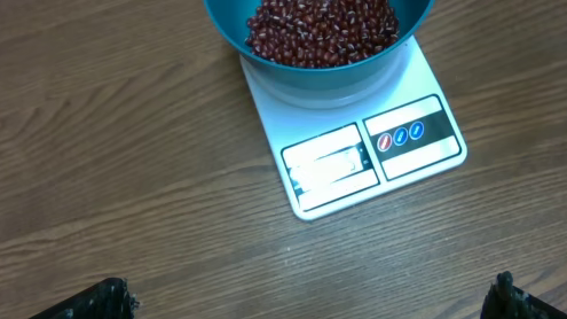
Q: Is the surface at (438, 115) or is the surface at (178, 45) the farther one from the camera? Answer in a sentence.
A: Comparing the surface at (178, 45) and the surface at (438, 115), the more distant object is the surface at (178, 45).
Q: How far back from the lens is the surface at (441, 132)? No need to be exact. Answer in a sentence.
A: From the viewpoint of this photo, the surface at (441, 132) is 30 centimeters away.
Q: Would the surface at (104, 5) be farther from the viewpoint than the surface at (105, 233)?
A: yes
Q: Depth check: is the surface at (5, 17) in front of the surface at (72, 195) from the camera's point of view?
A: no
Q: Estimate the true distance between the surface at (105, 233) and the surface at (438, 115). No need to be exact. Answer in a sentence.
A: As the crow flies, the surface at (105, 233) to the surface at (438, 115) is 30 centimeters.
